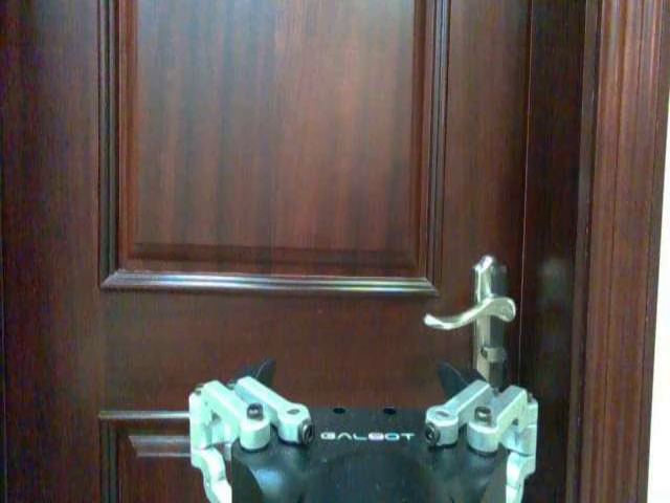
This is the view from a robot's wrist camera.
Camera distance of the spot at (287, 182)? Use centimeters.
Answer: It's about 44.6cm away.
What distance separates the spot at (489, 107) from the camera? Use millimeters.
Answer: Maybe 452mm.
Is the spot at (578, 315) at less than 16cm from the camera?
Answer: No
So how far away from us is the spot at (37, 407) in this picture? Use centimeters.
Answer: Looks like 43.2cm.
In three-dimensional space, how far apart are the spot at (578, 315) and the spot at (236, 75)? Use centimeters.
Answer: Straight line: 45.7cm.
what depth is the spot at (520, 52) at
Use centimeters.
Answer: It's roughly 44.9cm from the lens.
